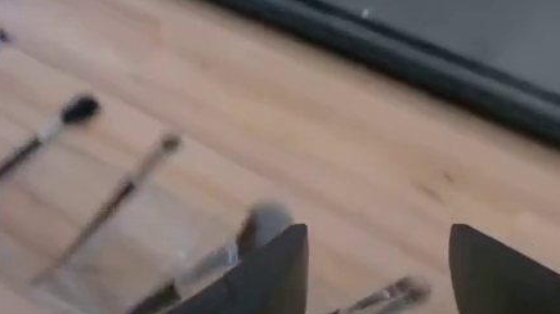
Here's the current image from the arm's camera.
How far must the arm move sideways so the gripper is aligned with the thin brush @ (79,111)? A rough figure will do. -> 21 cm to the left.
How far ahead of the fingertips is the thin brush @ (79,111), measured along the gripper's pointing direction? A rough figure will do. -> 22 cm.
